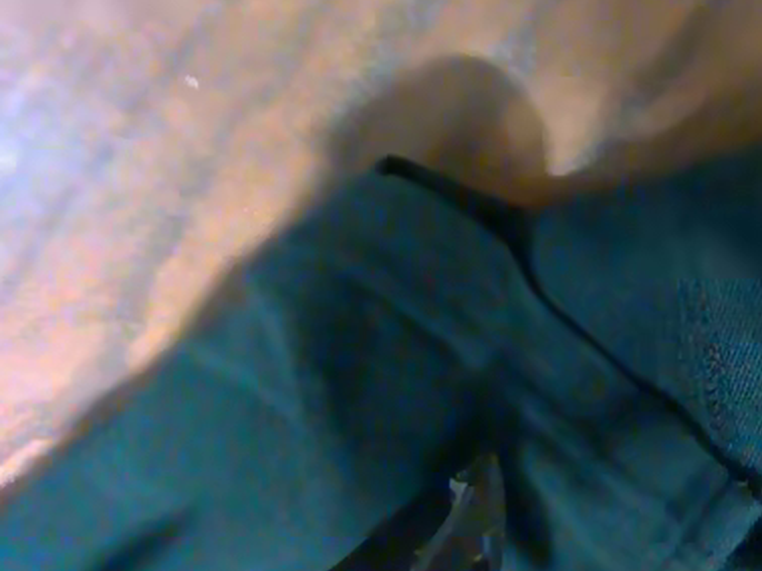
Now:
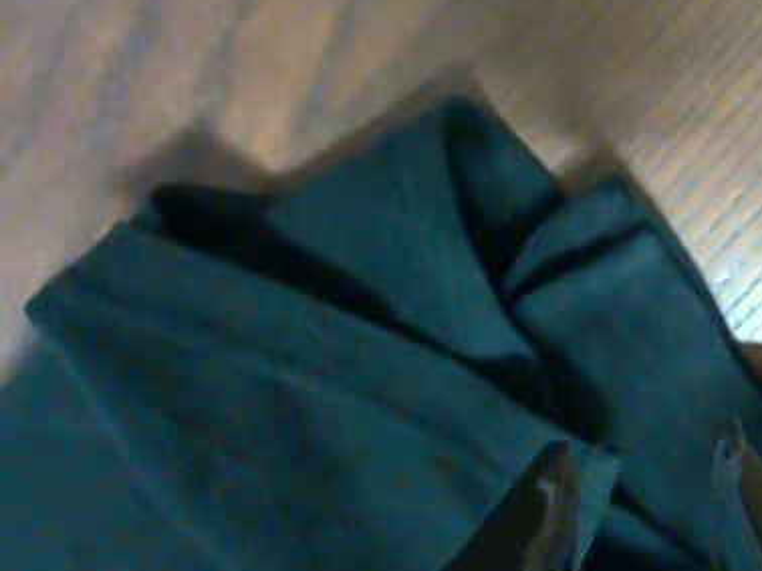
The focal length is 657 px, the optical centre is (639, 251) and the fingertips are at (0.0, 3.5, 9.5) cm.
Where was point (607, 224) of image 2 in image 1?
out of view
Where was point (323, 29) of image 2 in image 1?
[664, 33]
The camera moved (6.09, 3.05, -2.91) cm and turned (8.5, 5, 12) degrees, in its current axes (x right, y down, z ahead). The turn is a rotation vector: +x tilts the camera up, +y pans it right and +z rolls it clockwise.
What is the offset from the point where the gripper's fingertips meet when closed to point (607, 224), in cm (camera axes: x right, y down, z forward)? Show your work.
Match in image 1: out of view, so can't triangulate
Estimated depth ≈ 15.5 cm
Right of the camera = (x - centre x) * depth / focal length = (607 - 639) * 15.5 / 657 = -0.8 cm
Down from the camera = (y - centre y) * depth / focal length = (224 - 251) * 15.5 / 657 = -0.6 cm
Offset = (right, down, depth) - fingertips = (-0.8, -0.6, 15.5) - (0.0, 3.5, 9.5) = (-0.8, -4.1, 6.0) cm
Between the fingers? no
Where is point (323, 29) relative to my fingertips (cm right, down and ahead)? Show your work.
Match in image 1: (664, 33)
Lens distortion: small
Corrected for the turn = (664, 33) rotated by (-8.5, -5, -12) degrees = (573, 141)
Disparity in x = 573 - 323 = 250 px
Pixels from centre = 573 - 639 = -66 px
Depth = (focal length * move right - pixels from centre * move ahead) / disparity = (657 * 6.09 - (-66) * (-2.91)) / 250 = (4001.13 - 192.06) / 250 = 3809.07 / 250 = 15.2 cm
Right of the camera = (x - centre x) * depth / focal length = (323 - 639) * 15.2 / 657 = -7.3 cm
Down from the camera = (y - centre y) * depth / focal length = (29 - 251) * 15.2 / 657 = -5.1 cm
Offset = (right, down, depth) - fingertips = (-7.3, -5.1, 15.2) - (0.0, 3.5, 9.5) = (-7.3, -8.6, 5.7) cm
Between the fingers? no
